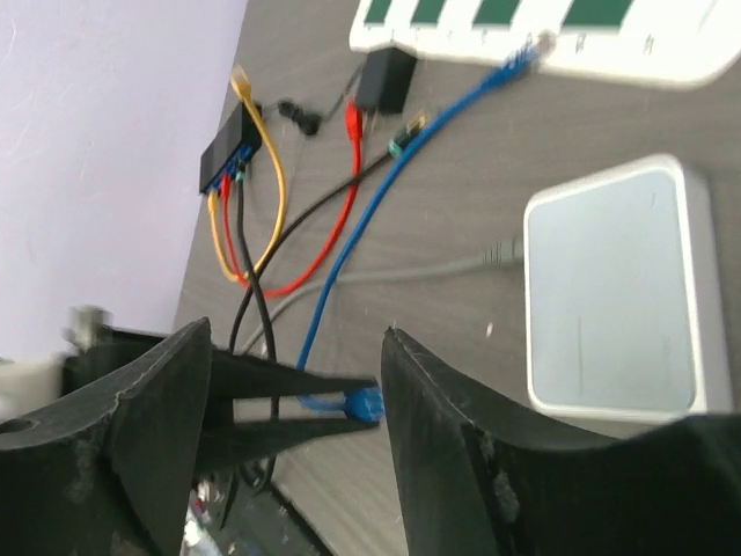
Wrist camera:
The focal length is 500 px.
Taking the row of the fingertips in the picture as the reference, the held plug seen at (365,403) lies below it.
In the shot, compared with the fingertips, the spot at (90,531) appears lower.
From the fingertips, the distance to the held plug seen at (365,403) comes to 0.083 m.
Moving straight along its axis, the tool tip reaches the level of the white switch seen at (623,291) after 0.043 m.
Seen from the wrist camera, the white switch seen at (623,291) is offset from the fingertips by 0.135 m to the right.
